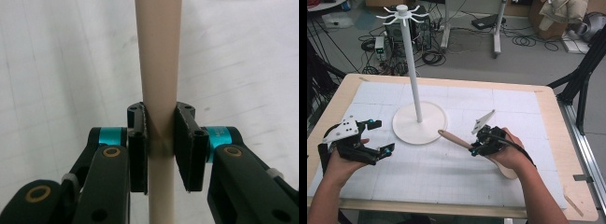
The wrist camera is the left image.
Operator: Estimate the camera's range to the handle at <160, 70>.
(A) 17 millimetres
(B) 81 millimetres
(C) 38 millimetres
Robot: (B) 81 millimetres
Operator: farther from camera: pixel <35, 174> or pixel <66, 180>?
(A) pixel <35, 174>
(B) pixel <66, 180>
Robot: (A) pixel <35, 174>
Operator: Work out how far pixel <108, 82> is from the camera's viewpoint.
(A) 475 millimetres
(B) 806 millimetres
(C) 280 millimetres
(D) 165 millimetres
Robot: (D) 165 millimetres
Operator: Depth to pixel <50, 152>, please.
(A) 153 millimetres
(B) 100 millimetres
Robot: (A) 153 millimetres
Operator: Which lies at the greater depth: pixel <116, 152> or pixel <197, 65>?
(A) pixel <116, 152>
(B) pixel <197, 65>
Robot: (B) pixel <197, 65>
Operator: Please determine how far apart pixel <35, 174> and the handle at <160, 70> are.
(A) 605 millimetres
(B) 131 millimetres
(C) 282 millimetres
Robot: (B) 131 millimetres
